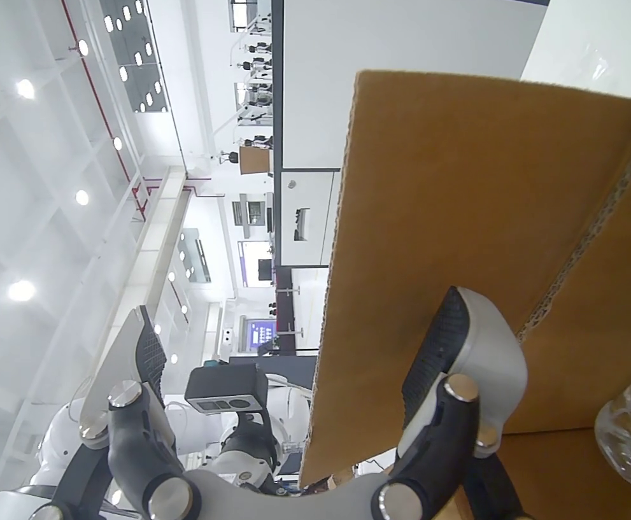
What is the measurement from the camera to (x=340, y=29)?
0.575 m

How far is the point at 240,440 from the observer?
27.5 cm

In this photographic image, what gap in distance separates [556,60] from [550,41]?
0.080 feet

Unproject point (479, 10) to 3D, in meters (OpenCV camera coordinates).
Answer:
(0.302, -0.457, 0.584)

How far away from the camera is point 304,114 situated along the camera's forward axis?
0.679 m

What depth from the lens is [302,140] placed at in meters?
0.725

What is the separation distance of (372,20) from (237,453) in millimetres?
701

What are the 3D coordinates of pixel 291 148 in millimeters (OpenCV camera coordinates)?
(-58, -253, 736)

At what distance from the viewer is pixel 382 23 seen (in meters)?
0.577

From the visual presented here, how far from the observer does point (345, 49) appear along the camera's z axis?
1.969 ft

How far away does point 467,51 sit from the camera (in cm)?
63.3

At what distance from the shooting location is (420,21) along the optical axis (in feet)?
1.913

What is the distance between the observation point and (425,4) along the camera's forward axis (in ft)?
1.856

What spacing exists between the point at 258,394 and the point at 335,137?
2.036ft

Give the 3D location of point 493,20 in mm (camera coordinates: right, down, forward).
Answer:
(336, -450, 599)

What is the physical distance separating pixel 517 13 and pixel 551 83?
0.410 m
